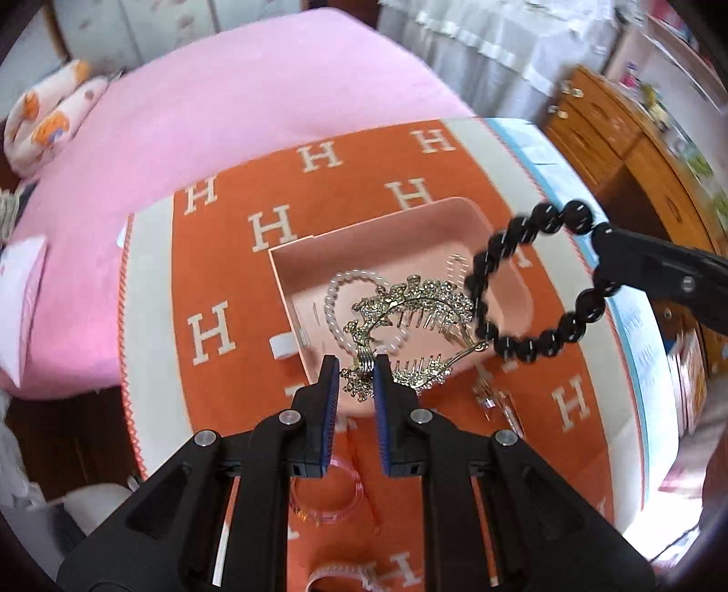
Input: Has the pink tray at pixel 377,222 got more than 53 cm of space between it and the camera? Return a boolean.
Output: False
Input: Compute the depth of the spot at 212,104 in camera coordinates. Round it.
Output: Roughly 58 cm
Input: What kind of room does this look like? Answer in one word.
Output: Bedroom
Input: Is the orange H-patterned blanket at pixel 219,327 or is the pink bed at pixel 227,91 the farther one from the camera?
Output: The pink bed
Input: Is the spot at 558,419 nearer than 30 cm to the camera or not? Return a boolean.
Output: True
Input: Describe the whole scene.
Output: A gripper reaches over a pink tray holding a pearl bracelet and ornate metallic hair accessories, while another gripper on the right holds a loop of black beads. The tray sits on an orange and white cloth patterned with the letter H, with a few other accessories lying around it. Behind it are a bed with a pink cover and a wooden desk with drawers.
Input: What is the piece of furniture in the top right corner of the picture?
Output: It is a wooden desk with drawers.
